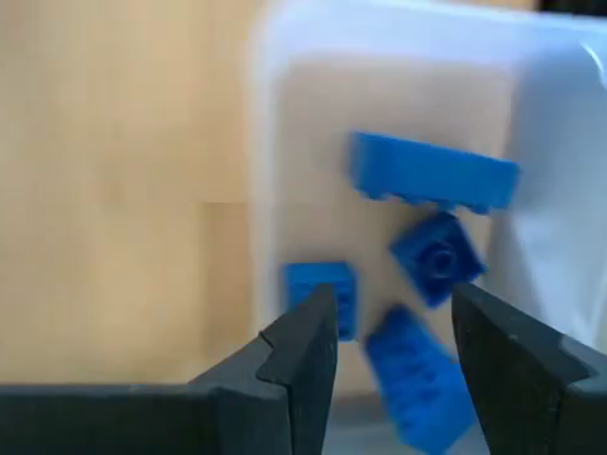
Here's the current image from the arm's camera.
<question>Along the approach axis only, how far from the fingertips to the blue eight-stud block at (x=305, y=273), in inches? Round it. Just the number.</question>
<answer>3</answer>
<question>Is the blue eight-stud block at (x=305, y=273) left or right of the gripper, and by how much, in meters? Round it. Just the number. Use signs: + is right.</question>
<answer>-0.03</answer>
